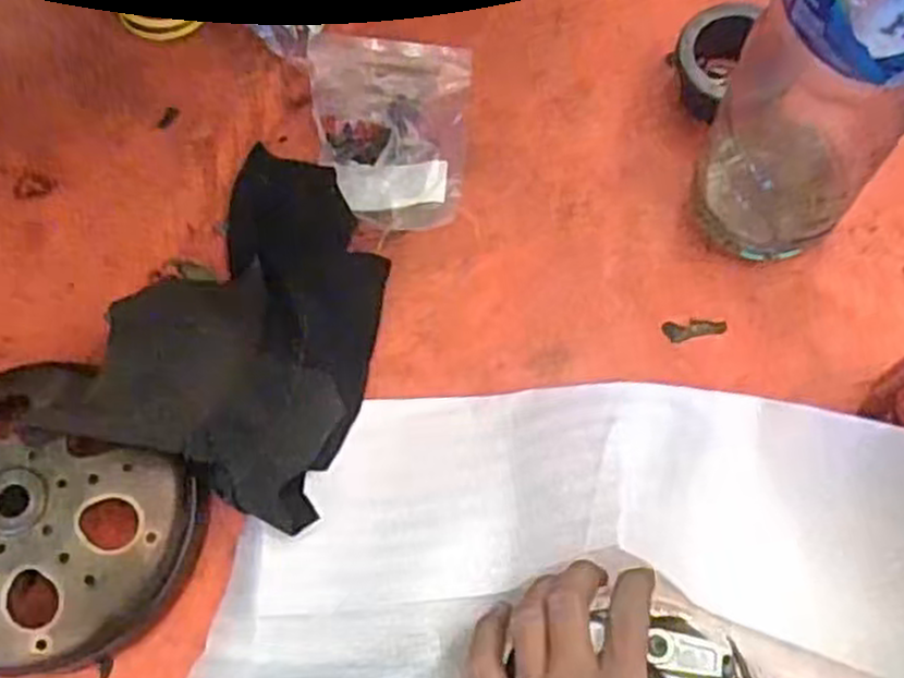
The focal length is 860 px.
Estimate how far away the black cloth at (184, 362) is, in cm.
46.3
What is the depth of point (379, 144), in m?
0.515
